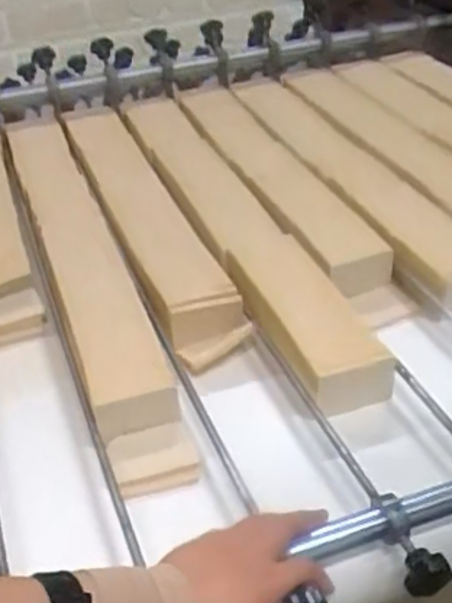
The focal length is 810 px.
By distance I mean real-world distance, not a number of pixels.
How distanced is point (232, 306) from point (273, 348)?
6.7 cm

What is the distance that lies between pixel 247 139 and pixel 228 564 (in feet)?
2.277

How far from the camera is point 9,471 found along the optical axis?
757 mm

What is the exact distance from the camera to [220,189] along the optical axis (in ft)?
3.301

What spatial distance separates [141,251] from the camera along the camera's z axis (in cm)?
92.9

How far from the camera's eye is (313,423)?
2.405ft

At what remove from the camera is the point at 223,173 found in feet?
3.360

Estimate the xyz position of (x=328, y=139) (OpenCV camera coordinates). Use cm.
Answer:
(13.2, -20.9, 105.8)

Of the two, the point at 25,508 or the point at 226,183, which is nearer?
the point at 25,508

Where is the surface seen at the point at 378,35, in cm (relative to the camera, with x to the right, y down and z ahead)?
(23.6, -40.9, 126.7)

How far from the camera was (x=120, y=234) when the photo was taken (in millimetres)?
962

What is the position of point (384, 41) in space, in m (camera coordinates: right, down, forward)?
(0.246, -0.402, 1.273)

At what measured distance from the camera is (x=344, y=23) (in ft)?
4.304

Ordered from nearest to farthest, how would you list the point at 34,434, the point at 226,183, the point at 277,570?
1. the point at 277,570
2. the point at 34,434
3. the point at 226,183

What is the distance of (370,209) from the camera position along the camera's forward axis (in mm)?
996

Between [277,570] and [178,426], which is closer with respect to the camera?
[277,570]

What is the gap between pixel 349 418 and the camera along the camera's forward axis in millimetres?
749

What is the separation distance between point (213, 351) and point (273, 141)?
39.1 centimetres

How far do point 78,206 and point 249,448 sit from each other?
40.6cm

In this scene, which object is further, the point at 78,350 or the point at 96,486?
the point at 78,350

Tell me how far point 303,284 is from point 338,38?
57.5 centimetres

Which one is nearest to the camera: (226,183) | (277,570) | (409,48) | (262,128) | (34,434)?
(277,570)

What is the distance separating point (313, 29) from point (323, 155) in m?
0.434
